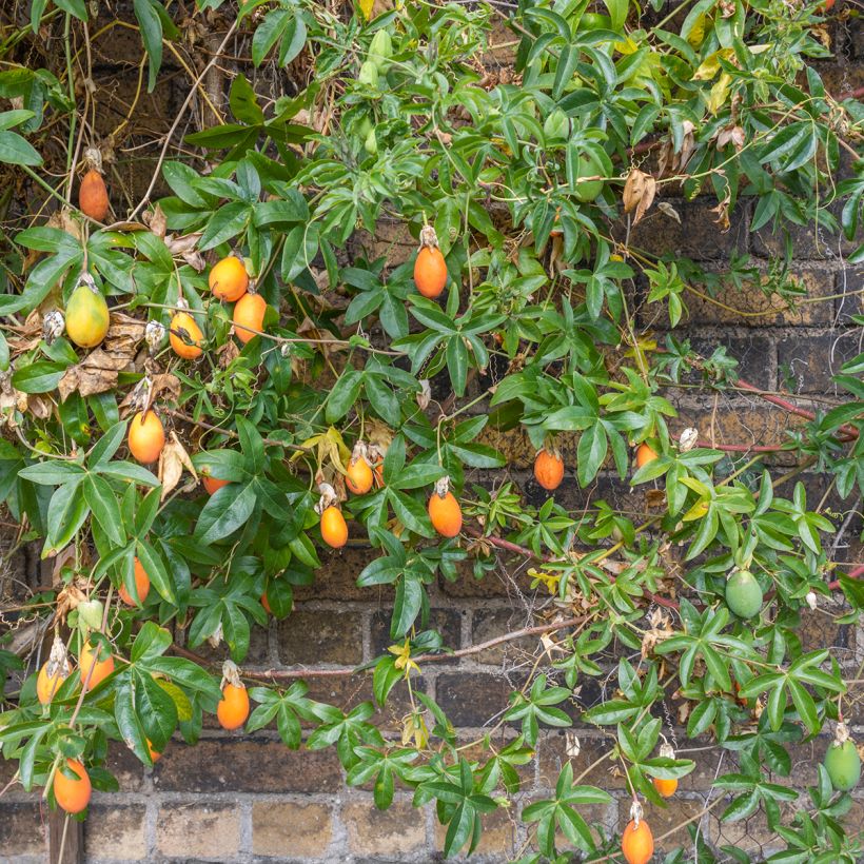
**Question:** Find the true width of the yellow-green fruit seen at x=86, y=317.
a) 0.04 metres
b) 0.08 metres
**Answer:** a

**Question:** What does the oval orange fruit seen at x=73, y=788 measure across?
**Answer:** 0.04 metres

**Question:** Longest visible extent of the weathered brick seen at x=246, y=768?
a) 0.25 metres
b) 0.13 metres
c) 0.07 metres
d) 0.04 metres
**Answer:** a

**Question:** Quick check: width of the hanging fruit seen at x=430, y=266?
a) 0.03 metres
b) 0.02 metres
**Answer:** a

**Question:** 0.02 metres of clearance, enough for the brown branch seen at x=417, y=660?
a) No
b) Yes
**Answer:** b

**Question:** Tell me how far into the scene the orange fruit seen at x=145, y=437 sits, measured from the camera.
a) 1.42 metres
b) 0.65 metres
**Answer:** a

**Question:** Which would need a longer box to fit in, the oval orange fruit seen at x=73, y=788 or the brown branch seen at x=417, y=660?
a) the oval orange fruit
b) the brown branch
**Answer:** b

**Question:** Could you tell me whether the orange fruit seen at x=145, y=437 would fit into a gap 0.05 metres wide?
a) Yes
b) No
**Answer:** a

